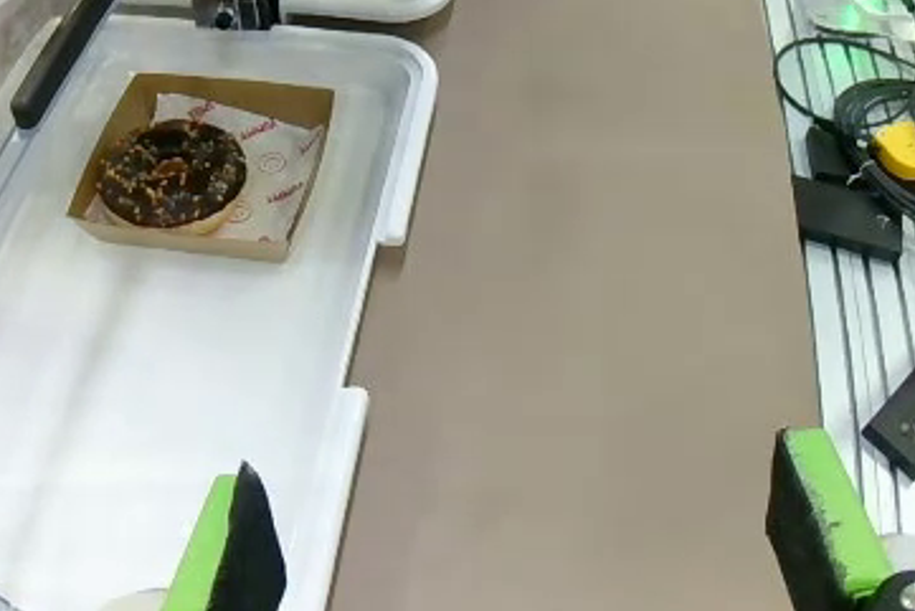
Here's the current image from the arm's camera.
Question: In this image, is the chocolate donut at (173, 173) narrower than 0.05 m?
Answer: no

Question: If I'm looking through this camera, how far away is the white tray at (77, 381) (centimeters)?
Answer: roughly 48.4 cm

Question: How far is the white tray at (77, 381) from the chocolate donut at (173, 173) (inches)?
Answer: roughly 5.6 in

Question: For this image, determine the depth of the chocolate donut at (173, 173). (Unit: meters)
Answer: roughly 0.551 m

